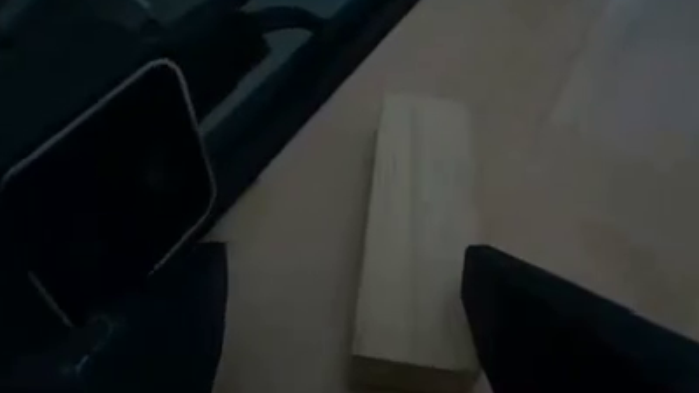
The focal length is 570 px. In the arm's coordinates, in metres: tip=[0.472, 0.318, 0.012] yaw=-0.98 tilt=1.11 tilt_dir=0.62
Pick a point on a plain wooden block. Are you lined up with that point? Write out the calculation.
Plain wooden block: at (413, 240)
Going straight down, the gripper lands at: (352, 283)
Gap right in the picture ≈ 0.014 m
Gap up in the picture ≈ 0.010 m
Picture right, in the arm's axes = (cos(yaw), sin(yaw)) = (cos(-0.98), sin(-0.98)) = (0.557, -0.830)
Picture up, in the arm's axes = (-sin(yaw), cos(yaw)) = (0.830, 0.557)
Move = gap right · picture right + gap up · picture up = 0.014 · (0.557, -0.830) + 0.010 · (0.830, 0.557) = (0.016, -0.006) m
Goal = tip + move = (0.472, 0.318) + (0.016, -0.006) = (0.488, 0.312) m
Distance to move = √(0.016² + (-0.006)²) = 0.017 m
Lined up (within 0.02 m)? 0.017 < 0.02, so yes
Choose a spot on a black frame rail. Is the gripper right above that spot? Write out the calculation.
Black frame rail: at (336, 27)
Going straight down, the gripper lands at: (352, 283)
Gap right in the picture ≈ 0.001 m
Gap up in the picture ≈ 0.104 m
Picture right, in the arm's axes = (cos(yaw), sin(yaw)) = (cos(-0.98), sin(-0.98)) = (0.557, -0.830)
Picture up, in the arm's axes = (-sin(yaw), cos(yaw)) = (0.830, 0.557)
Move = gap right · picture right + gap up · picture up = 0.001 · (0.557, -0.830) + 0.104 · (0.830, 0.557) = (0.087, 0.057) m
Goal = tip + move = (0.472, 0.318) + (0.087, 0.057) = (0.559, 0.375) m
Distance to move = √(0.087² + 0.057²) = 0.104 m
Lined up (within 0.02 m)? 0.104 ≥ 0.02, so no
